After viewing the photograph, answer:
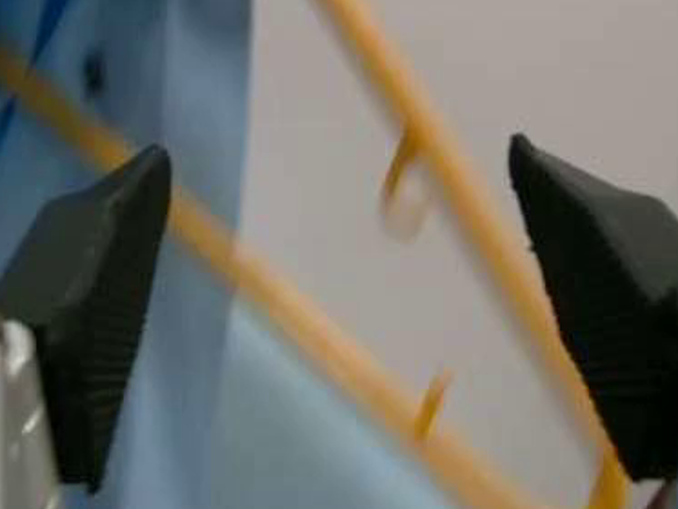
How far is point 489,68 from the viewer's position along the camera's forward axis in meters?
0.665

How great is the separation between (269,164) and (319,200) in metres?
0.065

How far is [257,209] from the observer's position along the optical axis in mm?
672

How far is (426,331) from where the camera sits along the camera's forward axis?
66.6 cm

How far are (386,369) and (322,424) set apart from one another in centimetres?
8.6

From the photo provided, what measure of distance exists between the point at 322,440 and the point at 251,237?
185mm

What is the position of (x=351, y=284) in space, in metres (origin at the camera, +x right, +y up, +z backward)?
(0.013, -0.024, -0.668)

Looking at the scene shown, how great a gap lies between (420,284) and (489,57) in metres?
0.206

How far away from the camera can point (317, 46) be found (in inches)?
26.43

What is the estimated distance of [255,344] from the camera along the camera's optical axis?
63.9cm

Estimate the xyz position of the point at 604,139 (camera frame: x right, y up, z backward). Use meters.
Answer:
(0.289, 0.096, -0.663)

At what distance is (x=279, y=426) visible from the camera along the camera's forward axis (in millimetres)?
606

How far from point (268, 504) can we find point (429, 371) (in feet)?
0.677

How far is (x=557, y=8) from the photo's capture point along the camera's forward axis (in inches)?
26.12

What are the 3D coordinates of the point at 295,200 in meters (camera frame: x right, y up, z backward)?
(-0.051, 0.046, -0.672)

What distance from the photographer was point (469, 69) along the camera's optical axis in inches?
26.18

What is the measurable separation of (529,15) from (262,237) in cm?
35.4

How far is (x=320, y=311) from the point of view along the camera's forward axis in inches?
26.35
